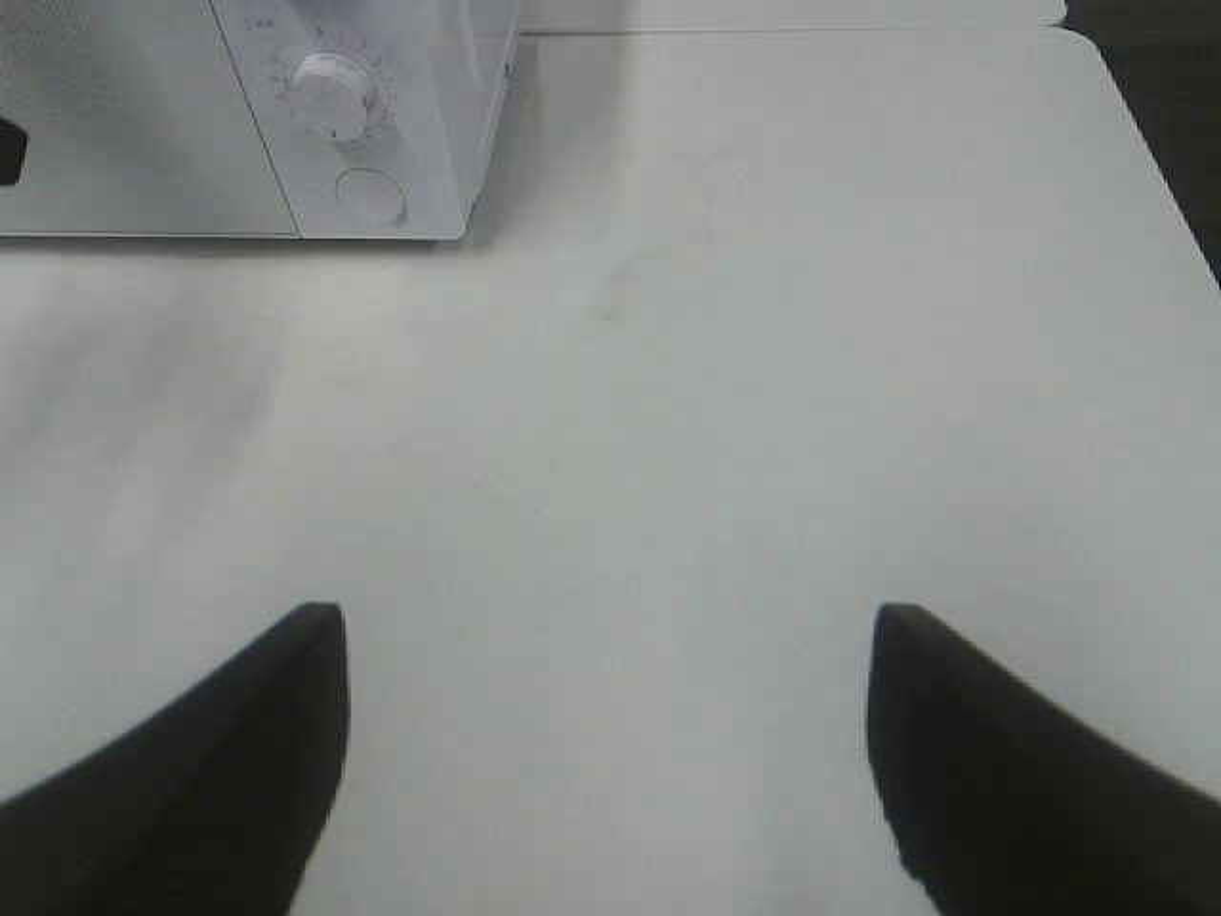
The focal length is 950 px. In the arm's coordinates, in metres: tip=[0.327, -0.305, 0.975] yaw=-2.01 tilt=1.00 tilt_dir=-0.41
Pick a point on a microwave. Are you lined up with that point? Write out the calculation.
Microwave: at (193, 117)
Going straight down, the gripper lands: below the image
Gap right in the image: about -0.205 m
Gap up in the image: about 0.357 m
Image right, in the arm's axes = (cos(yaw), sin(yaw)) = (cos(-2.01), sin(-2.01)) = (-0.425, -0.905)
Image up, in the arm's axes = (-sin(yaw), cos(yaw)) = (0.905, -0.425)
Move = gap right * image right + gap up * image up = -0.205 * (-0.425, -0.905) + 0.357 * (0.905, -0.425) = (0.410, 0.034) m
New position = tip + move = (0.327, -0.305) + (0.410, 0.034) = (0.737, -0.271) m
Distance to move = sqrt(0.410^2 + 0.034^2) = 0.411 m
Lined up (within 0.02 m)? 0.411 >= 0.02, so no
